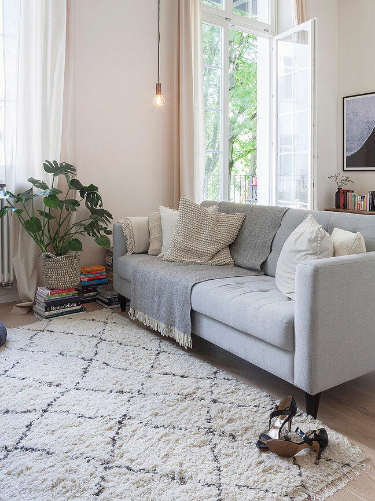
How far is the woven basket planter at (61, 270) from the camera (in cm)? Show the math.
Edges: (42, 270), (80, 270)
Real size across the line of sight ≈ 27.3 cm
Apparent size = 80 - 42 = 38 px
Focal length ≈ 440 px
Depth = focal length * real size / apparent size = 440 * 27.3 / 38 = 316.1 cm
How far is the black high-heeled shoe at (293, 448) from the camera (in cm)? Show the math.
Edges: (267, 440), (322, 451)
Real size across the line of sight ≈ 19.4 cm
Apparent size = sqrt((322 - 267)^2 + (451 - 440)^2) = 56 px
Depth = focal length * real size / apparent size = 440 * 19.4 / 56 = 152.4 cm
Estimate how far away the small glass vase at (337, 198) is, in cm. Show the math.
Edges: (337, 189), (337, 208)
Real size across the line of sight ≈ 23.7 cm
Apparent size = 208 - 189 = 19 px
Depth = focal length * real size / apparent size = 440 * 23.7 / 19 = 548.8 cm
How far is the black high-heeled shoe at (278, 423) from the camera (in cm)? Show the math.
Edges: (291, 396), (263, 449)
Real size across the line of sight ≈ 22.1 cm
Apparent size = sqrt((291 - 263)^2 + (449 - 396)^2) = 60 px
Depth = focal length * real size / apparent size = 440 * 22.1 / 60 = 162.1 cm
